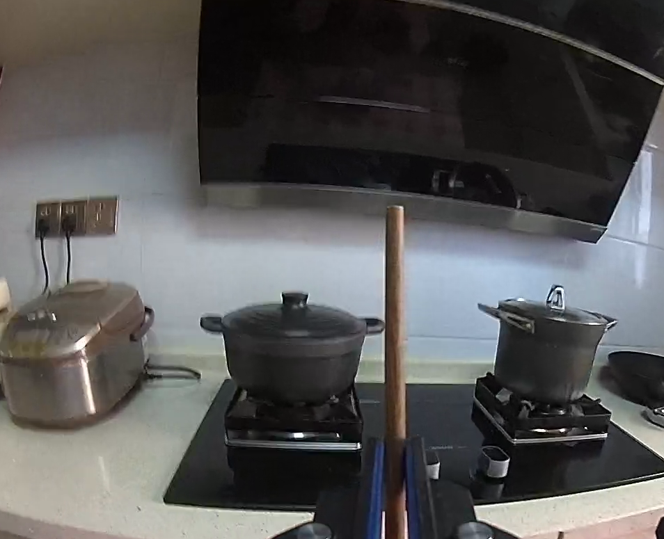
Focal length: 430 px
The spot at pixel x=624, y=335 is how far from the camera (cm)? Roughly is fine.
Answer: 102
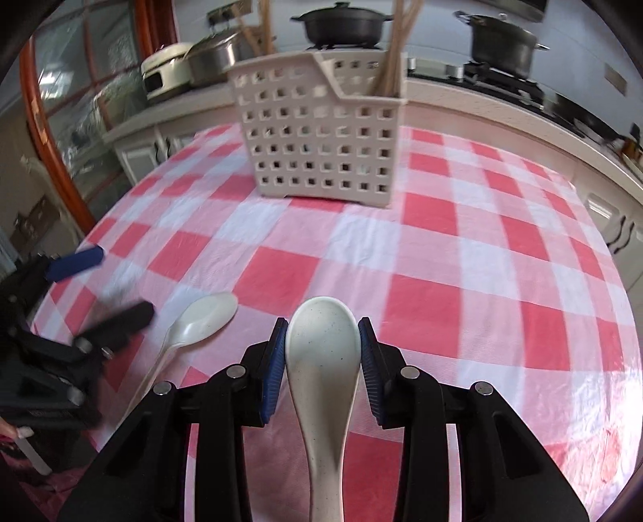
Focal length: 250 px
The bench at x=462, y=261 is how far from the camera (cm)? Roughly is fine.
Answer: 18
